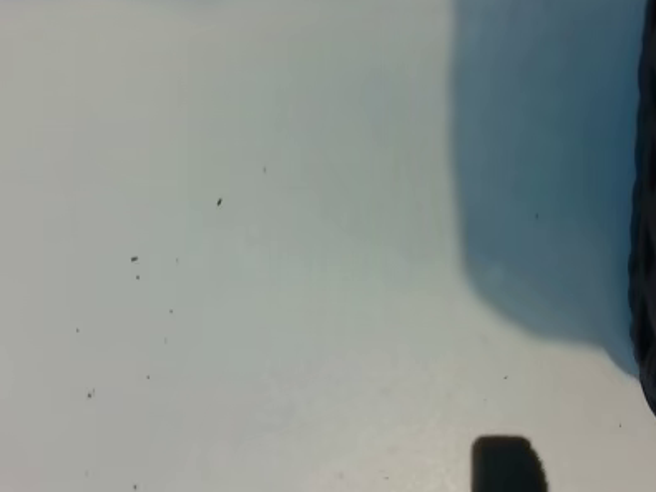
Q: What is the true 3D distance from the spot at pixel (x=384, y=462) to the spot at pixel (x=276, y=20)?
A: 88 mm
Q: The spot at pixel (x=336, y=464) — depth?
A: 173 mm
Q: Not the pixel distance, the real one: how far is the spot at pixel (x=286, y=399) from the spot at pixel (x=186, y=466)?
A: 23 mm
Q: How far back from the lens is the spot at pixel (x=450, y=54)?
A: 156 mm
Q: Please determine how far apart the spot at pixel (x=60, y=167) and the spot at pixel (x=450, y=54) are.
A: 73 mm
Q: How far does the spot at pixel (x=286, y=399) lie from the point of view of this shot?
A: 169 mm
Q: What's the distance to the spot at pixel (x=60, y=167) from the camera position?
A: 155 mm
